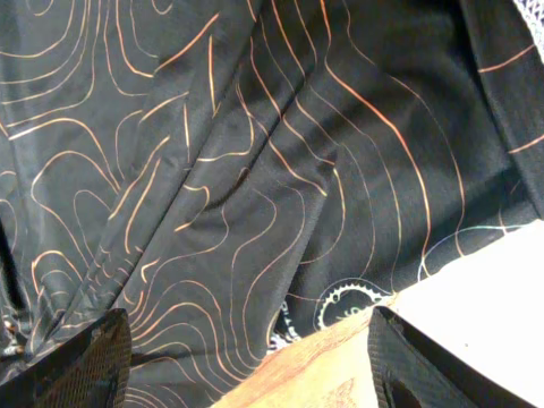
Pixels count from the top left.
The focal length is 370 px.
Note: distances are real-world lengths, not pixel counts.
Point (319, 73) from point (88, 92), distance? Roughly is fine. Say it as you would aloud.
one hundred thirty-six millimetres
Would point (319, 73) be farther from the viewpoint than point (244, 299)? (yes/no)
no
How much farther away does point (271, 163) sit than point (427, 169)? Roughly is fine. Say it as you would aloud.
twenty-eight millimetres
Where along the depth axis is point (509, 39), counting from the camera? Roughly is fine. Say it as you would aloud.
one hundred five millimetres
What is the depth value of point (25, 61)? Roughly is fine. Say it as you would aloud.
two hundred eighteen millimetres
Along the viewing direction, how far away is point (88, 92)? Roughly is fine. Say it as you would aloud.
two hundred millimetres
